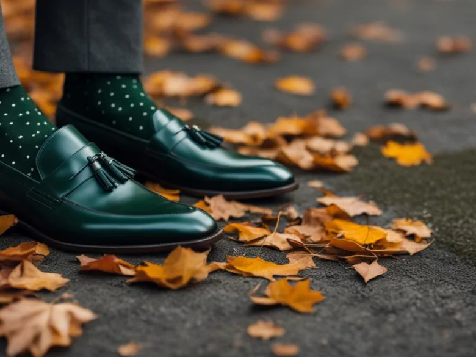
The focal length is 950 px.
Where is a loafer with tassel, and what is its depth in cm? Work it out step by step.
Pixel: (187, 157)
Edge pixels: (57, 119), (295, 188)
Apparent size = √((295 − 57)² + (188 − 119)²) = 248 px
Actual size ≈ 28.2 cm
Depth = focal length × actual size ÷ apparent size = 950 × 28.2 ÷ 248 = 108.0 cm
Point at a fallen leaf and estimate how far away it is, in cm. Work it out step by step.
Pixel: (265, 266)
Edge pixels: (221, 266), (314, 266)
Apparent size = 314 − 221 = 93 px
Actual size ≈ 9.1 cm
Depth = focal length × actual size ÷ apparent size = 950 × 9.1 ÷ 93 = 93.0 cm
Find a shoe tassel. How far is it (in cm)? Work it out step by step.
Pixel: (113, 168)
Edge pixels: (87, 160), (128, 180)
Apparent size = √((128 − 87)² + (180 − 160)²) = 46 px
Actual size ≈ 4.6 cm
Depth = focal length × actual size ÷ apparent size = 950 × 4.6 ÷ 46 = 95.0 cm
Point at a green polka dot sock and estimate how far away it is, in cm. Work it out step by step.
Pixel: (110, 100)
Edge pixels: (64, 82), (151, 117)
Apparent size = √((151 − 64)² + (117 − 82)²) = 94 px
Actual size ≈ 10.8 cm
Depth = focal length × actual size ÷ apparent size = 950 × 10.8 ÷ 94 = 109.1 cm
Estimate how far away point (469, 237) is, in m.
1.029
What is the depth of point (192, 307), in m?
0.869
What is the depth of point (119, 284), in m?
0.899
